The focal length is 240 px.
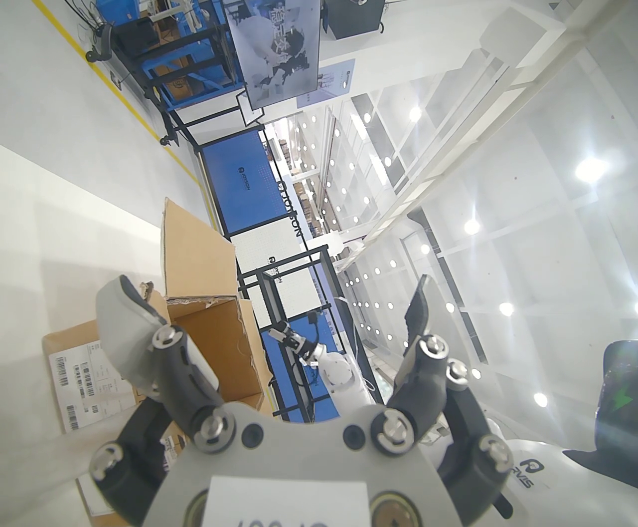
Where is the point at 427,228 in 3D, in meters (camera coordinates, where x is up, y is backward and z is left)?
(0.885, -5.337, -2.769)

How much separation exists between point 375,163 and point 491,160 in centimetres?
210.2

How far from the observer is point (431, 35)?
10.107 feet

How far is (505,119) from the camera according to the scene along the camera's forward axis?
3867mm

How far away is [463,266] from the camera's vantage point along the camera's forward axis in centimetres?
469.1

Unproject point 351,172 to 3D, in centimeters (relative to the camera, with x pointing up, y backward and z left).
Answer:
(224.5, -558.5, -109.0)

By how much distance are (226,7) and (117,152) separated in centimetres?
140.3

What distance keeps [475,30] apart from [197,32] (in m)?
3.96

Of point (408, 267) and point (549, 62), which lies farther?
point (408, 267)

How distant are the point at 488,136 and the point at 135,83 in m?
5.26

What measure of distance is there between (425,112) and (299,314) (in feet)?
13.87

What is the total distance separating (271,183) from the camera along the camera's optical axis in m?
3.56

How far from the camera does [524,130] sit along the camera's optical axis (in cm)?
376.5

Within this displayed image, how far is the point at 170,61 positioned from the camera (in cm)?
233.8

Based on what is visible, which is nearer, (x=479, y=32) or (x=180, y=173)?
(x=180, y=173)

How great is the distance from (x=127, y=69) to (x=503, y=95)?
5183 mm

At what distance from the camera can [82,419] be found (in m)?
0.24

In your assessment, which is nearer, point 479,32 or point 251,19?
point 251,19

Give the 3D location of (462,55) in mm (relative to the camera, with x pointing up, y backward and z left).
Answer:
(3370, -3495, -2497)

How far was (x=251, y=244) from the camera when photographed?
3.43 m

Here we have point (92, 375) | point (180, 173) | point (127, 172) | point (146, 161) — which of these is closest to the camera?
point (92, 375)

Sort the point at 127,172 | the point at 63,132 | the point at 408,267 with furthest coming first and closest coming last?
the point at 408,267
the point at 127,172
the point at 63,132

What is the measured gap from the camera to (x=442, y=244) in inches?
191.38
